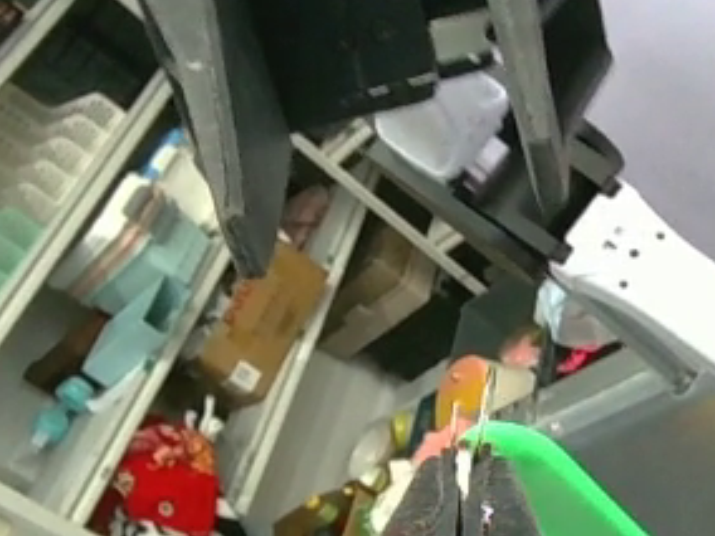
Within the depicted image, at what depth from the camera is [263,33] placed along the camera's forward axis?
226 mm

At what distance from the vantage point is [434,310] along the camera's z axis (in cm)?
297.0

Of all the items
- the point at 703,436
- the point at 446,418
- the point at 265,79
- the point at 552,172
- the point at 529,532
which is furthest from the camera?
the point at 446,418

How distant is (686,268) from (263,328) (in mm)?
2006

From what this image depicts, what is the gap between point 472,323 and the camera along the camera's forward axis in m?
2.874

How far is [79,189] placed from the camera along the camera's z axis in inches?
95.33

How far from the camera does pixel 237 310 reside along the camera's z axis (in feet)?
8.060

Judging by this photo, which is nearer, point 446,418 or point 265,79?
point 265,79

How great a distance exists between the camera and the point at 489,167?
0.558m

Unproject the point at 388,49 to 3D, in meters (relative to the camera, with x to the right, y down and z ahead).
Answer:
(0.008, -0.050, 0.232)

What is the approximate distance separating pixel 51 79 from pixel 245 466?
44.81 inches

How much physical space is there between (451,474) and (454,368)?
97.52 inches

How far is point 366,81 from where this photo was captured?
23.6 cm

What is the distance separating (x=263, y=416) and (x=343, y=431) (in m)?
0.478

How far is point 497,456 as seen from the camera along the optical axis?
140 millimetres

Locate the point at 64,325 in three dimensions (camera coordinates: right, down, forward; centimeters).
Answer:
(-69.2, 14.4, 249.6)

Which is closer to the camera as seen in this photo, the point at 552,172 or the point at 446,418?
the point at 552,172

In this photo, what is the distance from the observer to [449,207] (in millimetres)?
557

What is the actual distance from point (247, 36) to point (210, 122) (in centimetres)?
4.0

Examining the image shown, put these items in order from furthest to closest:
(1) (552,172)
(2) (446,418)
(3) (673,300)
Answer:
(2) (446,418)
(3) (673,300)
(1) (552,172)

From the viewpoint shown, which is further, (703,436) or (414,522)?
(703,436)

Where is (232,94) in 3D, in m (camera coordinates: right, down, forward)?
(-0.022, -0.032, 0.191)

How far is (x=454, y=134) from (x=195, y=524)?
1.682m
